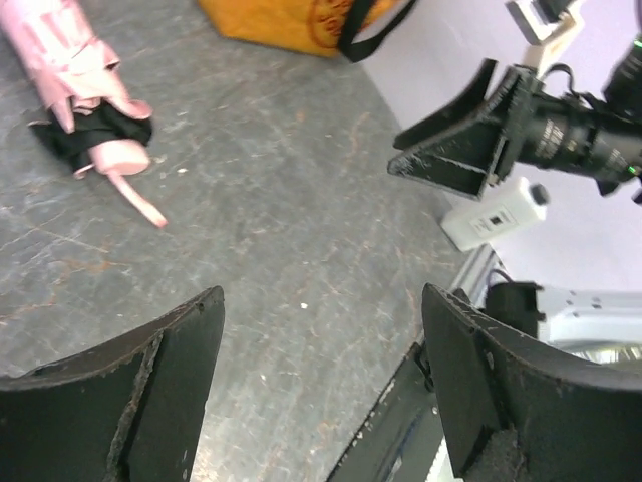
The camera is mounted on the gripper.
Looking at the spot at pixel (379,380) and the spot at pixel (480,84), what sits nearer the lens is the spot at pixel (480,84).
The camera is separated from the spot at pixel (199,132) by 46 cm.
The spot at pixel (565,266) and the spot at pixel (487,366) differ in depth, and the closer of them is the spot at pixel (487,366).
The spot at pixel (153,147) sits 41 cm from the camera.
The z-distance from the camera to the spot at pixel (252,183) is 48 cm.
